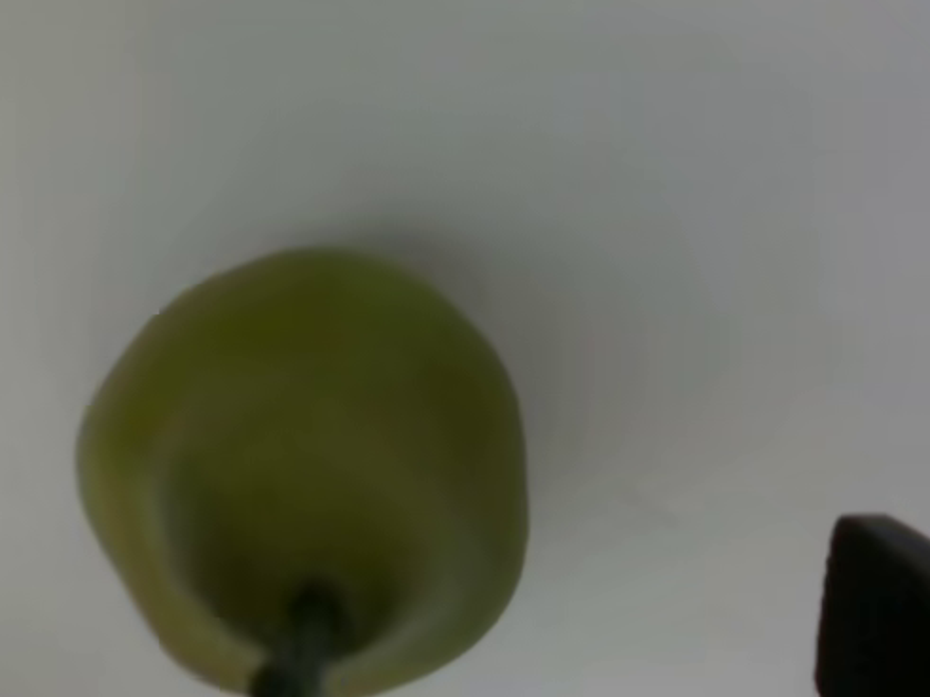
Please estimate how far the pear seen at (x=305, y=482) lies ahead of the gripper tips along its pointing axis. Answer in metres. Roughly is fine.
0.02 metres
